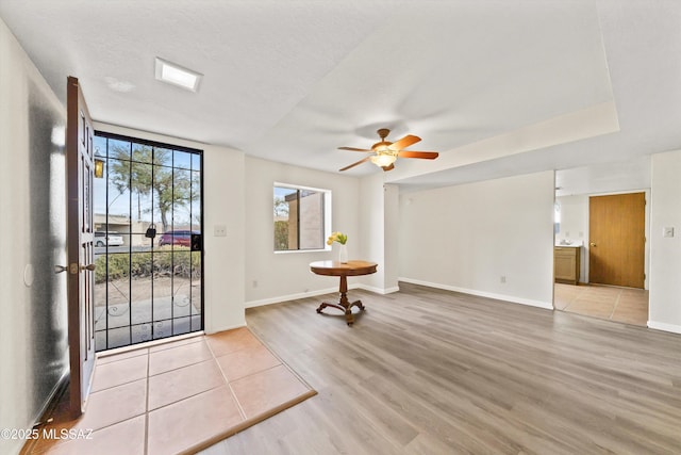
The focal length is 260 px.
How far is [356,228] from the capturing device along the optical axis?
18.2 ft

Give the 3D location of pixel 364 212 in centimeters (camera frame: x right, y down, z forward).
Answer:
(51, -32, 548)

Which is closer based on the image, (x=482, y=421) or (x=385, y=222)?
(x=482, y=421)

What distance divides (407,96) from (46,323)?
3.29m

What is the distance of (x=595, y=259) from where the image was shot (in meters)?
6.03

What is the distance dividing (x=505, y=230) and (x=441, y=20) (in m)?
4.19

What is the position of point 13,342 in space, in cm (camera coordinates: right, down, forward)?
(-176, 62, 138)

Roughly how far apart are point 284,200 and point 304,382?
11.3ft

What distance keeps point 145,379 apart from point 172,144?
7.68 ft

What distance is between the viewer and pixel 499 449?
4.69 feet

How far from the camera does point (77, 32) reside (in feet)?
4.52

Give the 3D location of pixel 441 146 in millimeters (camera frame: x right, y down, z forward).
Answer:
(1439, -1157, 3668)

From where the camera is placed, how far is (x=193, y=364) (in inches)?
92.2

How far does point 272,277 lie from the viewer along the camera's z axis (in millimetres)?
4387

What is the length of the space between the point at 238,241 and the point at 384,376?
7.45ft

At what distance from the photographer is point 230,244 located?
320 centimetres

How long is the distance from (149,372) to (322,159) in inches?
134

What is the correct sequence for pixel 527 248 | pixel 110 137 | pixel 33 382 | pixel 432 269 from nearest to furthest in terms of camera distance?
pixel 33 382
pixel 110 137
pixel 527 248
pixel 432 269

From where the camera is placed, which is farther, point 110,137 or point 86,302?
point 110,137

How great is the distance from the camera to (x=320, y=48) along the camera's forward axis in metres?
1.48

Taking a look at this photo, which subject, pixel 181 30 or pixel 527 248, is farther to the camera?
pixel 527 248

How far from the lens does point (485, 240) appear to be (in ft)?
16.1

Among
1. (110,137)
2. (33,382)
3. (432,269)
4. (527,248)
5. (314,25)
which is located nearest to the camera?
(314,25)
